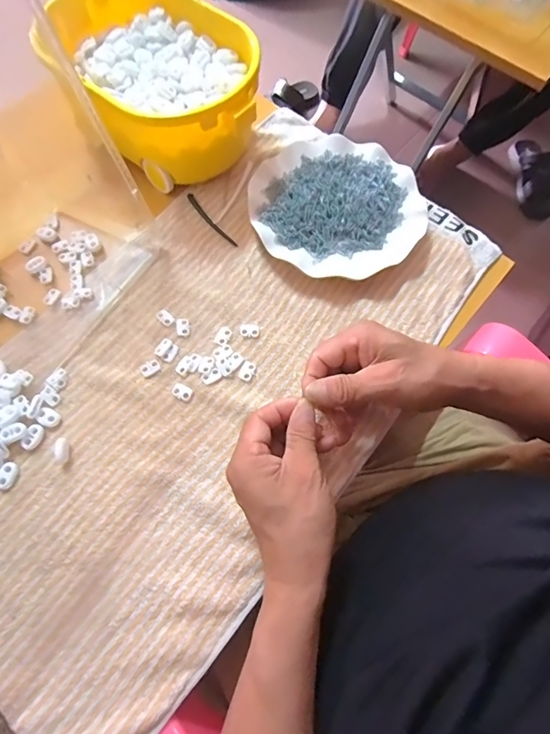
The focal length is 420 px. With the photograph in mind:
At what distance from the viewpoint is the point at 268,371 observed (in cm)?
40.0

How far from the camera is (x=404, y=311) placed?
0.43 m

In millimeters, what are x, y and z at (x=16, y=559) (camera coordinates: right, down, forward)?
(-212, 158, 341)

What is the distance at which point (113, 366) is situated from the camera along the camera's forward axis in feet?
1.31

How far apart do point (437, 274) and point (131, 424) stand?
0.34 metres

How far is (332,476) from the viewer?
35.6 cm

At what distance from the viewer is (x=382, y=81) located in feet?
3.97

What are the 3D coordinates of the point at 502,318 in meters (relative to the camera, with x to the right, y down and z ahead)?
(0.657, -0.139, 1.202)

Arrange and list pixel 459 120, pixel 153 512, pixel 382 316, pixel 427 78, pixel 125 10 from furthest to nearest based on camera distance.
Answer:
1. pixel 427 78
2. pixel 459 120
3. pixel 125 10
4. pixel 382 316
5. pixel 153 512

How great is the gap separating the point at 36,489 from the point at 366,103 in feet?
4.45

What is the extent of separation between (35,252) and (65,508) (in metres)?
0.27

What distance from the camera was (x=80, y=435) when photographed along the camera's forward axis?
0.38 metres

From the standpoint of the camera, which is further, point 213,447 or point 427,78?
point 427,78

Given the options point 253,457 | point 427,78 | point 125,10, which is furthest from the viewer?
point 427,78

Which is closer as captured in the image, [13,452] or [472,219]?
[13,452]

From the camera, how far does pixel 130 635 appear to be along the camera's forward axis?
319 mm

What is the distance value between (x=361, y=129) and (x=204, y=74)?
99.8 centimetres

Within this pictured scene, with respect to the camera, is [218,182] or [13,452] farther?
[218,182]

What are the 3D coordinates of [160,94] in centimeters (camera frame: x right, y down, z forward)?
(-11.7, -27.8, 42.5)

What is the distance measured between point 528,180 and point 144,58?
103.3 centimetres

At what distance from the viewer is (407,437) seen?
44.7cm

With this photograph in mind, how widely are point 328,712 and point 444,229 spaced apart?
44.5 cm

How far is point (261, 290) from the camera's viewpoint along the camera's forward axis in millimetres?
430
